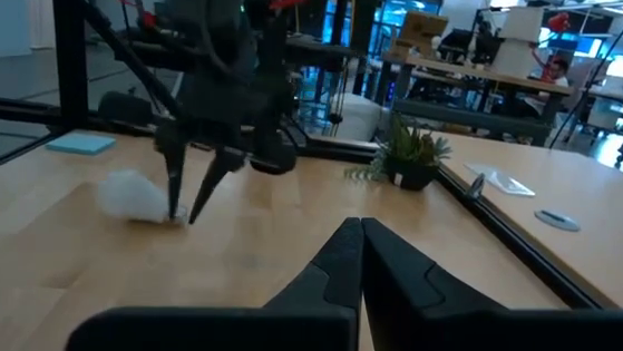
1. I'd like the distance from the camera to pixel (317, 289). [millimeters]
65 millimeters
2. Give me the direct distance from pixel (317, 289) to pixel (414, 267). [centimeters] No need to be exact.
2 centimeters
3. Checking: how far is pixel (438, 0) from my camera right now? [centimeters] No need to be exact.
464 centimeters
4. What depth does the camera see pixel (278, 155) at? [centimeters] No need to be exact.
37 centimeters
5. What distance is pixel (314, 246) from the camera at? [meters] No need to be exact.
0.44 meters
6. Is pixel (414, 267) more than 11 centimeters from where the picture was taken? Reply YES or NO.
NO
